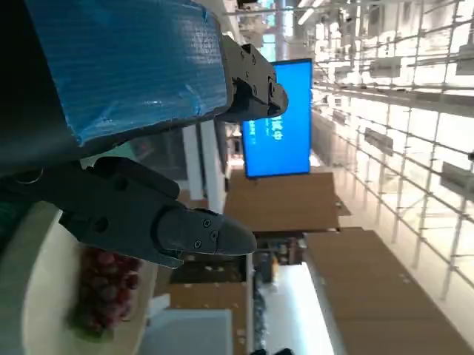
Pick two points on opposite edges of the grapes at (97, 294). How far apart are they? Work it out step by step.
Real size: about 6.3 cm
Edges: (77, 290), (132, 302)
Apparent size = sqrt((132 - 77)^2 + (302 - 290)^2) = 56 px
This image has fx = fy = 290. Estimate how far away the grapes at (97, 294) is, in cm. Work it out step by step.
Distance from the camera = focal length * real size / apparent size = 290 * 6.3 / 56 = 32.6 cm
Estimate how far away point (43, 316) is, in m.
0.272
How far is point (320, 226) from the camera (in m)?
3.786
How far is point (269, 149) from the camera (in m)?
1.488
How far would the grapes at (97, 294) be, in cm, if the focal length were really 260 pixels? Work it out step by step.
Distance from the camera = focal length * real size / apparent size = 260 * 6.3 / 56 = 29.2 cm
